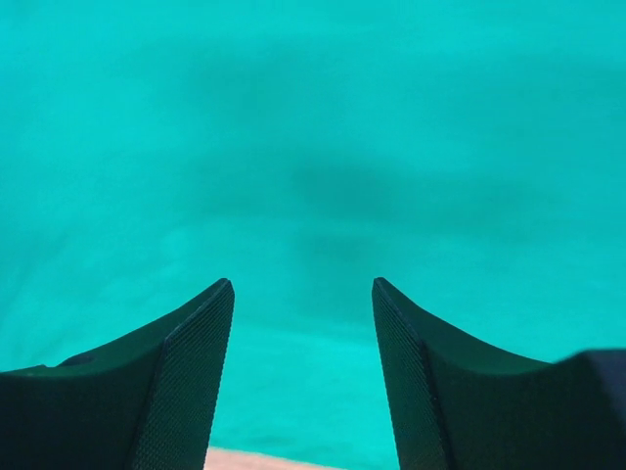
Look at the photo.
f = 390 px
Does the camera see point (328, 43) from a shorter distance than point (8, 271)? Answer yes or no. Yes
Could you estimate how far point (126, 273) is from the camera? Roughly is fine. 0.24 meters
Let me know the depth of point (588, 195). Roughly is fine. 0.19 meters
